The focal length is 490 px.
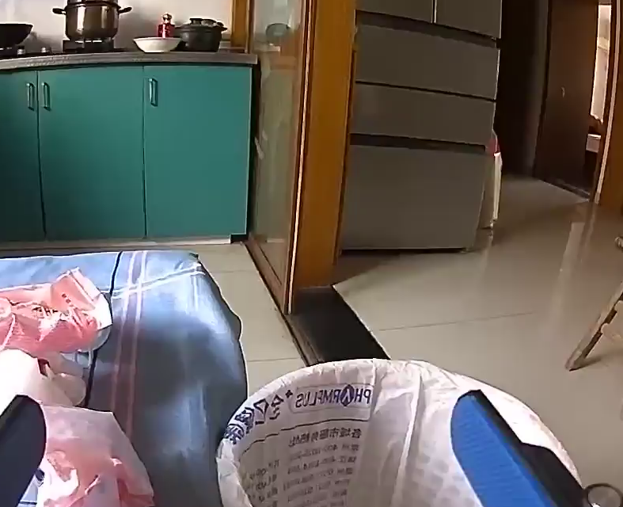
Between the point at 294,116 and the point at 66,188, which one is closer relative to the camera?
the point at 294,116

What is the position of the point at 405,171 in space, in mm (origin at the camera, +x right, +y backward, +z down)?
(399, -2007, -342)

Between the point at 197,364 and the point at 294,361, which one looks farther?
the point at 294,361

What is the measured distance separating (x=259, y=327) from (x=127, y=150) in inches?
35.37

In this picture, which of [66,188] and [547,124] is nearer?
[66,188]

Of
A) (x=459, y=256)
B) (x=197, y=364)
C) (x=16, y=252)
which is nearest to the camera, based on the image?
(x=197, y=364)

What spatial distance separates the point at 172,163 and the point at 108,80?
0.427 metres

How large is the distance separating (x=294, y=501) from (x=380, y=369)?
0.496 feet

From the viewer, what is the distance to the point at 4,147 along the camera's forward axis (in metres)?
1.606

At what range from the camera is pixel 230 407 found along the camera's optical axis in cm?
37.5

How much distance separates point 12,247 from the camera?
1.747m

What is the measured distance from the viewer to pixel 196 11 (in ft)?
6.944

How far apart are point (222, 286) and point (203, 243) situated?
0.391 m

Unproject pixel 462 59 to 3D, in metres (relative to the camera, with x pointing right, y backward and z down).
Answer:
(0.662, -1.901, -0.819)

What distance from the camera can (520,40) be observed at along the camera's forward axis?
14.230 feet

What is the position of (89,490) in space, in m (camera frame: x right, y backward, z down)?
(-0.111, -0.210, 0.123)

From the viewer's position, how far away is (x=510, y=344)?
1493 mm

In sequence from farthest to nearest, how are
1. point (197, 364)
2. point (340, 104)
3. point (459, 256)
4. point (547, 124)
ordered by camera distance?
point (547, 124)
point (459, 256)
point (340, 104)
point (197, 364)

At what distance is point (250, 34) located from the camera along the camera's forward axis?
1986 millimetres

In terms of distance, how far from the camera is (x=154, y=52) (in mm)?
1723

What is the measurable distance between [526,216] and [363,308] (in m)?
1.971

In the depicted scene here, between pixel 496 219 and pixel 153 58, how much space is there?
219.3 cm

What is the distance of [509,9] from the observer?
4318mm
